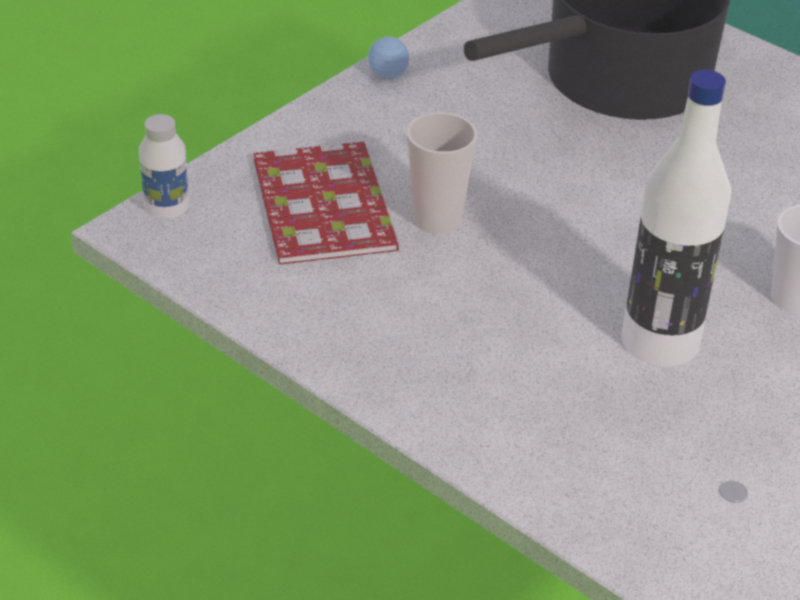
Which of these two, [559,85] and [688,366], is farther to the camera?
[559,85]

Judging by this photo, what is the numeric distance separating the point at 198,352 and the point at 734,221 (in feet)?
3.396

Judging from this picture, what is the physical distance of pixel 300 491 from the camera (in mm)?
2300

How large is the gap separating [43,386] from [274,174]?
84.0cm

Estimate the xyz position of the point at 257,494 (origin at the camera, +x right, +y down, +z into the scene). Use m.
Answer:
(-0.200, 0.273, 2.294)

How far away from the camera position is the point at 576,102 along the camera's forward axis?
188.0 cm

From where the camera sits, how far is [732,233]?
171.2cm

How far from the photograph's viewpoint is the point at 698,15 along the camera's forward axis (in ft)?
6.363

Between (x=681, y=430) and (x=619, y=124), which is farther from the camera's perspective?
(x=619, y=124)

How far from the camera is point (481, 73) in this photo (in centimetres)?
192.2

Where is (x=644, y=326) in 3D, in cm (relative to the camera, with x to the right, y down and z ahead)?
(22.9, 2.5, 153.5)

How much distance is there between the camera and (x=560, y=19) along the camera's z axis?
179.1cm

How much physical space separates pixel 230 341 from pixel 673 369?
0.424 meters

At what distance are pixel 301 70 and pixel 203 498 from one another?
1.078 m

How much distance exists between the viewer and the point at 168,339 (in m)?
2.526

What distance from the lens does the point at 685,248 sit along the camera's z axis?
4.792 ft
